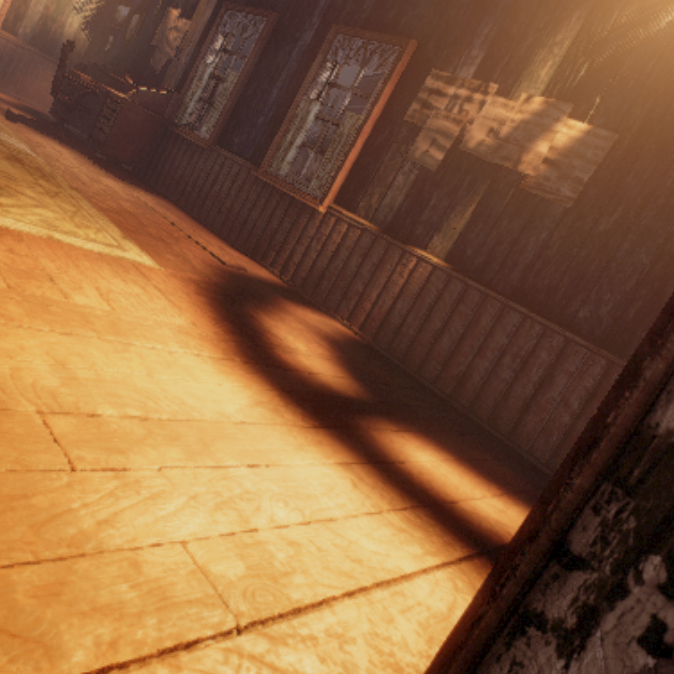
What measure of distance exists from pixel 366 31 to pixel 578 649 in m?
5.41

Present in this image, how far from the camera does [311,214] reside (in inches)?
211

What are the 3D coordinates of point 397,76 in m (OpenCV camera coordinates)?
(0.53, -2.35, 5.01)

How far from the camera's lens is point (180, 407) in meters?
1.99

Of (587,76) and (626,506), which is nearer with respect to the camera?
(626,506)

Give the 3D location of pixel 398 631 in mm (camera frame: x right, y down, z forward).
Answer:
(136, 726, 1606)

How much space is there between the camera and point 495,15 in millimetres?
4602

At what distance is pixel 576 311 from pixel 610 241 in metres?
0.50

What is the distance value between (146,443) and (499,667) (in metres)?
1.06

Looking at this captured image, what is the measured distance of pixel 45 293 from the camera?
2.21 metres

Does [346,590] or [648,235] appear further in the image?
[648,235]

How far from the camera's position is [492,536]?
8.33 feet

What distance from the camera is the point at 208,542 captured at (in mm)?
1461

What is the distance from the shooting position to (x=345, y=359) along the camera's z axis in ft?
12.9

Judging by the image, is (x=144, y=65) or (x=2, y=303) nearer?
(x=2, y=303)

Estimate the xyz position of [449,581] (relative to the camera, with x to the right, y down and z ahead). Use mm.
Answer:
(326, 744, 1997)

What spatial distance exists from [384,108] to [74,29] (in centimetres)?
647

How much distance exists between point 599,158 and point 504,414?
1.84 meters

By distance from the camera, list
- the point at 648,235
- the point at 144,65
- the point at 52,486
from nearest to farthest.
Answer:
1. the point at 52,486
2. the point at 648,235
3. the point at 144,65

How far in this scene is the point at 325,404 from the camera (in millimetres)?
2881

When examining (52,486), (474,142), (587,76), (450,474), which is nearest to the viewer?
(52,486)

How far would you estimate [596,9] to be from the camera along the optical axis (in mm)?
4180

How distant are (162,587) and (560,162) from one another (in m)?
3.94
